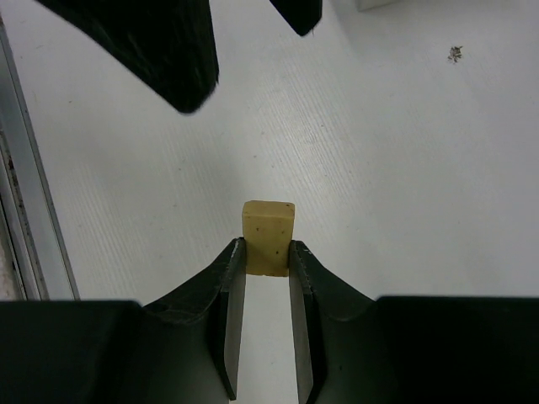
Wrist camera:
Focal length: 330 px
Looking at the picture, what's the actual width of the small beige eraser located at (268, 235)?
Answer:
0.8 in.
Range to the small beige eraser located at (268, 235)?
Answer:
5.5 in.
